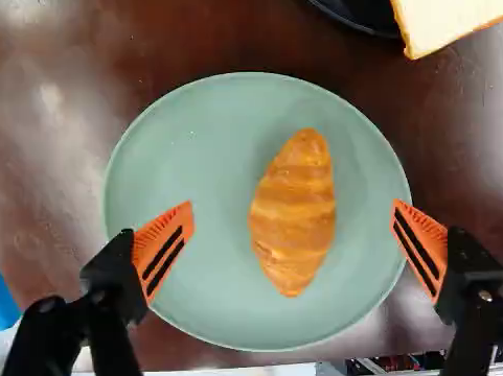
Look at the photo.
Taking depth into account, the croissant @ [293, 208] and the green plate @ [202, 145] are 0.087m apart.
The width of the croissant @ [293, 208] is 0.064m.
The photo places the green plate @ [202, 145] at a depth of 0.196m.
